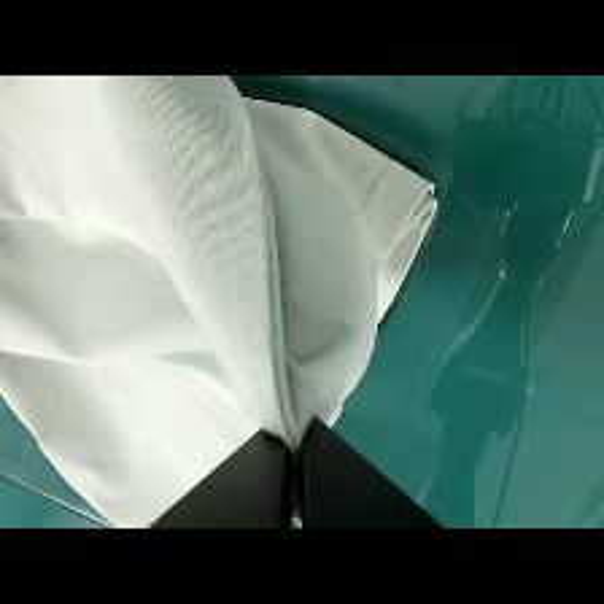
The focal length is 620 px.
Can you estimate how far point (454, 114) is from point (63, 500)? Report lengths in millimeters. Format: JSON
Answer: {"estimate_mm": 353}
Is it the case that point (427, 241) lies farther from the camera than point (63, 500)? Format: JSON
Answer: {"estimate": false}
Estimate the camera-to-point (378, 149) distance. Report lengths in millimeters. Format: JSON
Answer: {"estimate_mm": 259}
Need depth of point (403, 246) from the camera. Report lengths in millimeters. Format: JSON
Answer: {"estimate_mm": 263}
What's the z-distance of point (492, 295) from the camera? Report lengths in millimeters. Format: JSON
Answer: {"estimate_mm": 272}
